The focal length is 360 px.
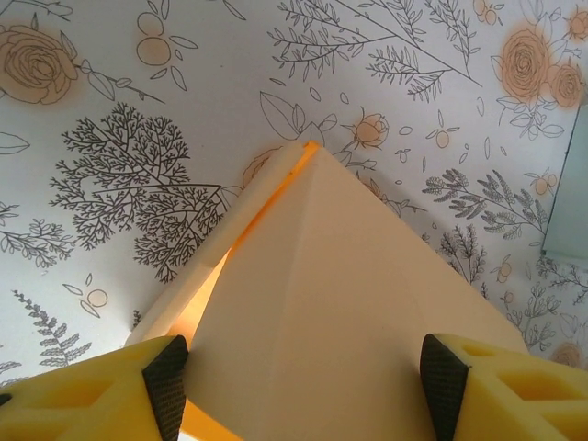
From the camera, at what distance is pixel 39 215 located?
0.134m

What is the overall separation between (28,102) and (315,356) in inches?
5.32

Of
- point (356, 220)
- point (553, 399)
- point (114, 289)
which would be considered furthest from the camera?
point (114, 289)

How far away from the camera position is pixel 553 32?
22.2 cm

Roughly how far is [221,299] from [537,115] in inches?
9.12

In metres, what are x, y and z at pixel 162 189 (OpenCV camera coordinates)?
(-0.056, -0.013, 0.149)

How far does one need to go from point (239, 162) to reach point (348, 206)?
0.204 ft

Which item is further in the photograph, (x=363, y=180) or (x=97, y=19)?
(x=363, y=180)

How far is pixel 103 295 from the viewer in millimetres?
146

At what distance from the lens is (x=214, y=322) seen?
0.095 meters

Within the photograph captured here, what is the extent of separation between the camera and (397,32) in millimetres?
182

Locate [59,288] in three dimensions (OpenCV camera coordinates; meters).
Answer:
(-0.094, 0.027, 0.140)

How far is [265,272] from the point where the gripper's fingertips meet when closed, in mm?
23

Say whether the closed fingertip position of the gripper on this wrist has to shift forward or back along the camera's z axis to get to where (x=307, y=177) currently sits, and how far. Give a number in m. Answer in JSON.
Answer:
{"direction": "forward", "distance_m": 0.026}

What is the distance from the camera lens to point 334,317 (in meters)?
0.090

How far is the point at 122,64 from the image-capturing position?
5.46 inches

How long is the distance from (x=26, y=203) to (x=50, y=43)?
0.195 ft

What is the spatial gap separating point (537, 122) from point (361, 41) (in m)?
0.134

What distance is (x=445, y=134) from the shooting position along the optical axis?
200 mm

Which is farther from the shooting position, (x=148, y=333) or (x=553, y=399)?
(x=148, y=333)

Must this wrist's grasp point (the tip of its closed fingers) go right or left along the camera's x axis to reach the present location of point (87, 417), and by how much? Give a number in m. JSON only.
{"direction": "left", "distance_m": 0.035}

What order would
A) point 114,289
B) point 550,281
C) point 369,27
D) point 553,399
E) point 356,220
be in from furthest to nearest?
1. point 550,281
2. point 369,27
3. point 114,289
4. point 356,220
5. point 553,399

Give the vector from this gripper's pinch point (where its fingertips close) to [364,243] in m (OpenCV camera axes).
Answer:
(0.020, -0.027, 0.022)

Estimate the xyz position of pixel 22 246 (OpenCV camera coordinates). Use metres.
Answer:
(-0.104, 0.010, 0.134)

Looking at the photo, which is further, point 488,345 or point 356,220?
point 356,220

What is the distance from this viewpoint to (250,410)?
6.7 centimetres

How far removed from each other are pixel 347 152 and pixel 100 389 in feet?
0.470
